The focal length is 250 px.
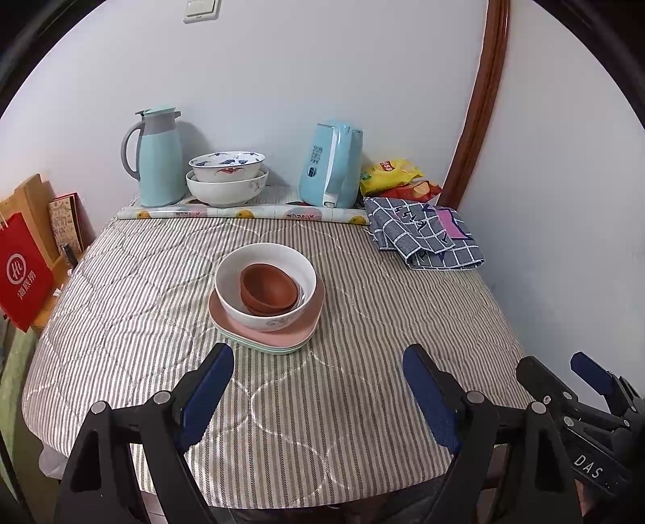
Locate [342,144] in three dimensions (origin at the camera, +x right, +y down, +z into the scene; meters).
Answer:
(0.046, -0.262, 0.426)

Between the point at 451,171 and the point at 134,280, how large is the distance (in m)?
0.896

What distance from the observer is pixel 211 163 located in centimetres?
52.8

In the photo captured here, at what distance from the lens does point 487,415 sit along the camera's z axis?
61mm

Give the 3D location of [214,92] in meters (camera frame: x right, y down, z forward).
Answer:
(-0.258, -0.468, 0.442)

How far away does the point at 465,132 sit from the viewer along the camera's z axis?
1.865 ft

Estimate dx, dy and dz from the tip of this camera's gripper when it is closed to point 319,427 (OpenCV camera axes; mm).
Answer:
(1, 128, 109)

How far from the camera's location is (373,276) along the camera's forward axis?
432mm

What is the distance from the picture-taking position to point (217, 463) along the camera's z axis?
7.44 inches

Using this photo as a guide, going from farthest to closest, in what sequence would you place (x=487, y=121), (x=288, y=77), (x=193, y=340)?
(x=487, y=121), (x=288, y=77), (x=193, y=340)

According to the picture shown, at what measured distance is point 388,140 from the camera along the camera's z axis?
23.86 inches

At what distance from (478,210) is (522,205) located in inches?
6.77

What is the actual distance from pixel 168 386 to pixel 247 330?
0.125m

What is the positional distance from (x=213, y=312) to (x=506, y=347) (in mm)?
496

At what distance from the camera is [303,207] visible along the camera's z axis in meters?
0.511

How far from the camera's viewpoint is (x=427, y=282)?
1.458ft

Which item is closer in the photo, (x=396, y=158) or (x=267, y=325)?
(x=267, y=325)

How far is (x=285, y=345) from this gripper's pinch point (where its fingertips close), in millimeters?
152

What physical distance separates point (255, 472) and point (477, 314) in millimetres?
455

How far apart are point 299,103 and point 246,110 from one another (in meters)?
0.134

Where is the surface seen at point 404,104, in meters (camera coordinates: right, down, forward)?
(0.238, -0.486, 0.529)

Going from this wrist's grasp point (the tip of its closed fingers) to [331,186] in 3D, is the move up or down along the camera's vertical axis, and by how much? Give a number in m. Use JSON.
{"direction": "up", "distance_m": 0.228}

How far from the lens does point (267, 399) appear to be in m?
0.255

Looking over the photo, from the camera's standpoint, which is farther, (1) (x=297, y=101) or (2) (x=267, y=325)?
(1) (x=297, y=101)

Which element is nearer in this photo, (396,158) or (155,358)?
(155,358)

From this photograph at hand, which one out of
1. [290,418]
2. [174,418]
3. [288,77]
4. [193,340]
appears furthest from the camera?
[288,77]

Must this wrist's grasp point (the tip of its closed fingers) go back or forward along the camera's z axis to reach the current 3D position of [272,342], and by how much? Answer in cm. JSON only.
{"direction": "forward", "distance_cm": 14.1}
